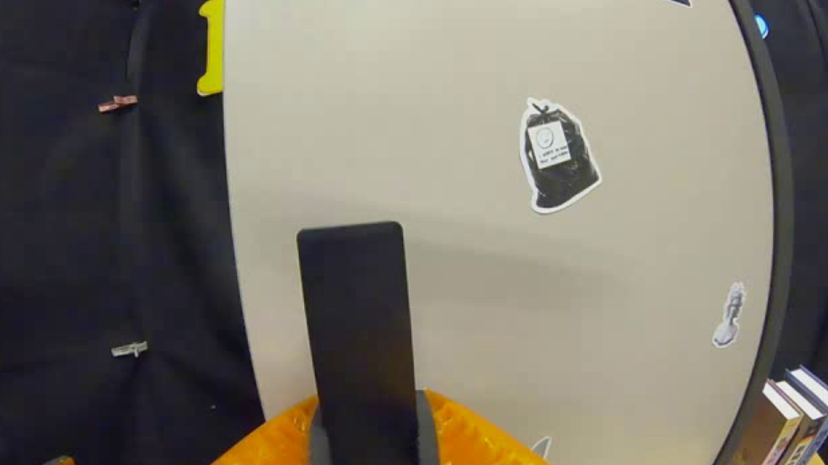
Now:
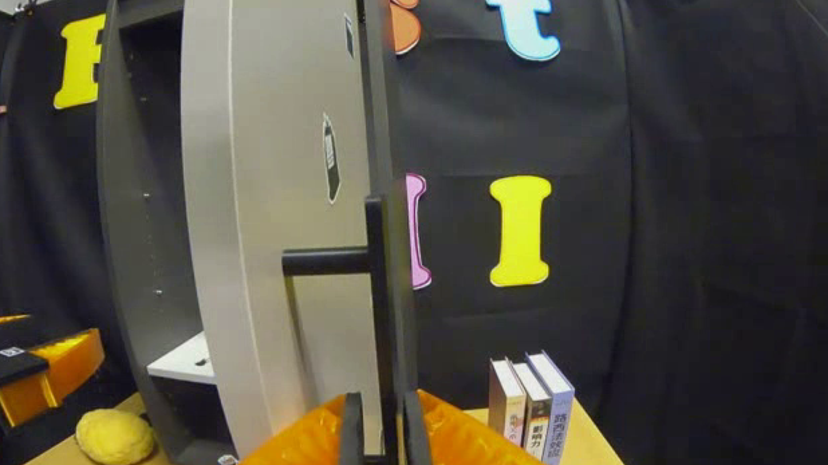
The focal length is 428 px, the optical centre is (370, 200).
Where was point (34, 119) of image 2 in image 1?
[171, 110]
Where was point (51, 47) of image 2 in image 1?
[189, 28]
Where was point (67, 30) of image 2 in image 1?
[205, 8]
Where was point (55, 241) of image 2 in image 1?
[210, 249]
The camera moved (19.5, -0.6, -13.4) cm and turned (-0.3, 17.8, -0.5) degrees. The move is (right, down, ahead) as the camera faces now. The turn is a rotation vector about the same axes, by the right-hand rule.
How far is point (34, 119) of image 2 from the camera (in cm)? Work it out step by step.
Same point in image 1: (171, 110)
Lens distortion: too large to triangulate
Depth by eye ≈ 83.4 cm
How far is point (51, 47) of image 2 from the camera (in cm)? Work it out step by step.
Same point in image 1: (189, 28)
Lens distortion: too large to triangulate
Depth by eye ≈ 84.0 cm
